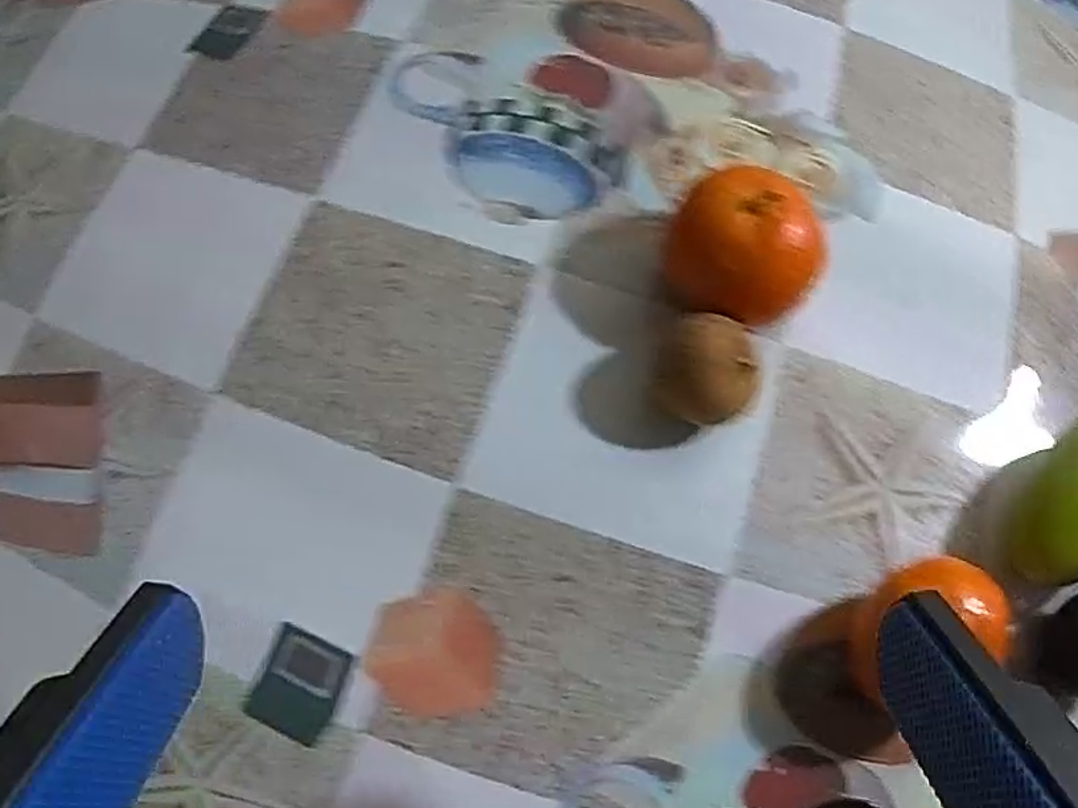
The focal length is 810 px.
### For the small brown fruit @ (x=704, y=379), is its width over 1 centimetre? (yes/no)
Yes

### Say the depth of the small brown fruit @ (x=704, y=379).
0.177 metres

